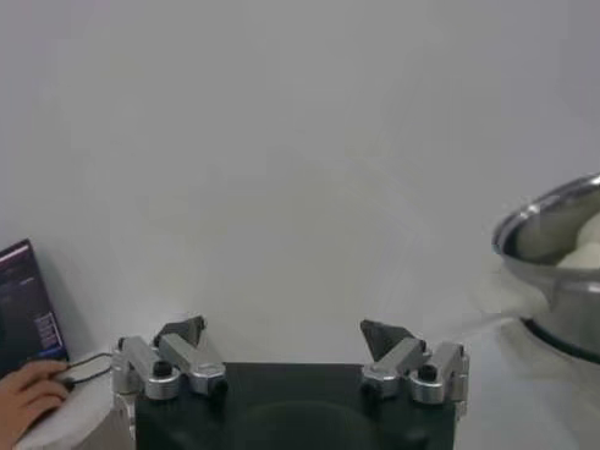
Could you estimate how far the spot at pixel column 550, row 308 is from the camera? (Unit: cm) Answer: Approximately 32.4 cm.
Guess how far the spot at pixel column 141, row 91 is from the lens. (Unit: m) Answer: The spot at pixel column 141, row 91 sits about 0.696 m away.
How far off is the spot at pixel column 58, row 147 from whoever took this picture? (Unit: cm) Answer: Looks like 72.9 cm.
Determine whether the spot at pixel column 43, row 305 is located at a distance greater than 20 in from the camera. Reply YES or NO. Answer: YES.
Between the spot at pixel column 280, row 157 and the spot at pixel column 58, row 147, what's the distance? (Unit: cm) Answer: They're about 43.0 cm apart.
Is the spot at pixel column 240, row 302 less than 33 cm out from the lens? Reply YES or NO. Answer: NO.
